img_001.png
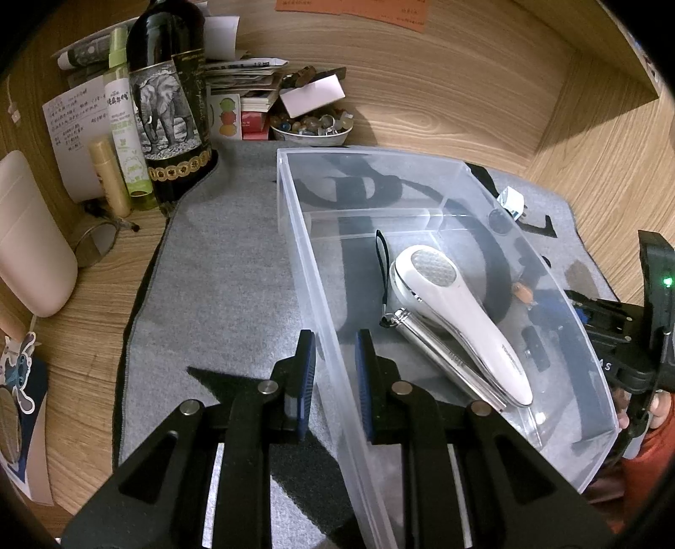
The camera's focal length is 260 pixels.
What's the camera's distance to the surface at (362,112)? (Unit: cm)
Approximately 34.5 cm.
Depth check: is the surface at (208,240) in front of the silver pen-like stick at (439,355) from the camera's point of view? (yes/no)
no
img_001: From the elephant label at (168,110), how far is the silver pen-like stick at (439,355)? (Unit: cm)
Straight line: 26.9 cm.
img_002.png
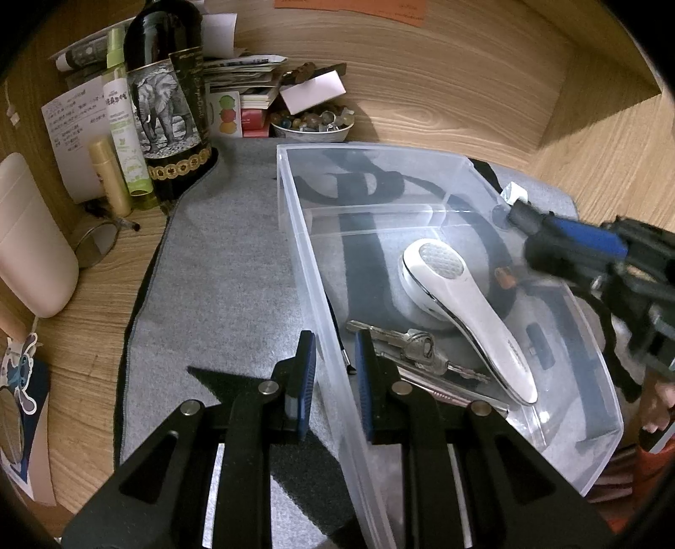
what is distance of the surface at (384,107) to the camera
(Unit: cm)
Looks like 33.9 cm.
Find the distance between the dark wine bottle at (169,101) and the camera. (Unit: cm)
It's about 13.6 cm away.
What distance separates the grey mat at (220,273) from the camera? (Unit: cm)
Estimated at 18.2 cm.
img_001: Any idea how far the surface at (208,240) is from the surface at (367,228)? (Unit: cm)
The distance is about 14.2 cm.
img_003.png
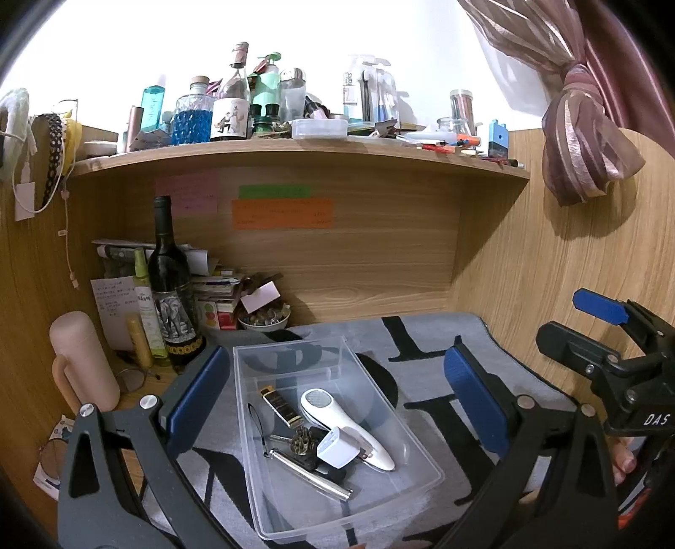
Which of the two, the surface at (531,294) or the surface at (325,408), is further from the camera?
The surface at (531,294), I'd say.
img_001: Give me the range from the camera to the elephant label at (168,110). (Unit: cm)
Its depth is about 14.2 cm.
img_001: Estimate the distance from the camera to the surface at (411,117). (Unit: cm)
Roughly 35.5 cm from the viewpoint.
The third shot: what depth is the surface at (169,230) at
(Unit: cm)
Roughly 31.8 cm.
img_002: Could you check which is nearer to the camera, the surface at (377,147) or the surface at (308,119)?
The surface at (377,147) is closer.
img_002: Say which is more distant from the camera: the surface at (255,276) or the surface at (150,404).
The surface at (255,276), by depth.
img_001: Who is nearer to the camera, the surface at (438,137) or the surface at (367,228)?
That would be the surface at (367,228).
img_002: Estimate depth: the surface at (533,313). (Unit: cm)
19.6 cm from the camera.
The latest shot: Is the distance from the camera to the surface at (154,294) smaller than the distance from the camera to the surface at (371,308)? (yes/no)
yes
